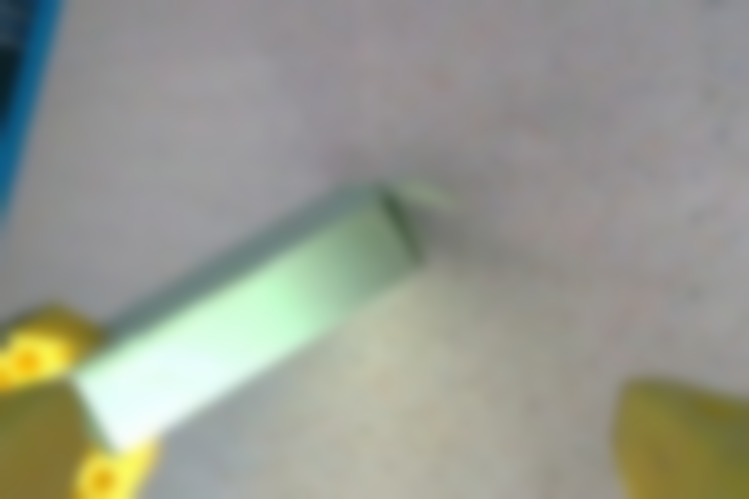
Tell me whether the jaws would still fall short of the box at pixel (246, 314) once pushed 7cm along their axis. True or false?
true
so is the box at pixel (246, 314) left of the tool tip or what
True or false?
true
